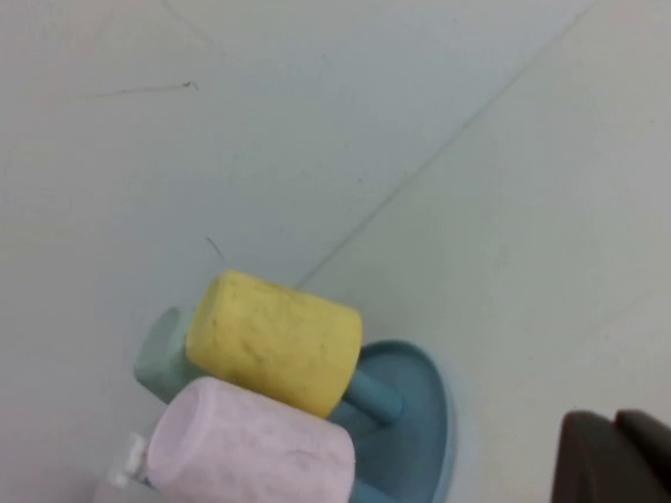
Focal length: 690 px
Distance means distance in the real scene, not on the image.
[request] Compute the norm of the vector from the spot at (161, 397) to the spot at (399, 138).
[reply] 30.8 cm
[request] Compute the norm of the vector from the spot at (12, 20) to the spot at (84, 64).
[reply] 5.6 cm
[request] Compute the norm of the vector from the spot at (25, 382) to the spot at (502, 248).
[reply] 53.3 cm
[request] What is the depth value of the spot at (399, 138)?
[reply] 60.5 cm
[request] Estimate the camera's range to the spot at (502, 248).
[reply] 45.4 cm
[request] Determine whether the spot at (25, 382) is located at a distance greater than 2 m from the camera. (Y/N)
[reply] N
